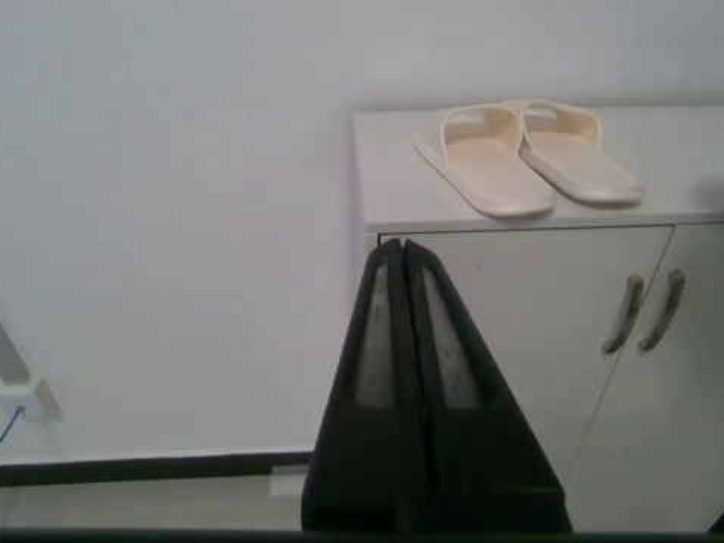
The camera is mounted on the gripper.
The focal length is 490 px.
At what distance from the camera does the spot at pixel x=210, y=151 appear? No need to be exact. About 21 in.
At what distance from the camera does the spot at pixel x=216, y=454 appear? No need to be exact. About 32 in.
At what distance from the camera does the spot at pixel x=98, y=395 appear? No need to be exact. About 28 in.
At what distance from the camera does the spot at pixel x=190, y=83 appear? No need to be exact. About 19 in.
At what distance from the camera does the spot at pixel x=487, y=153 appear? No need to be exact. About 15 in.
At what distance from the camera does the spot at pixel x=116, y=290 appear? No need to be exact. About 24 in.
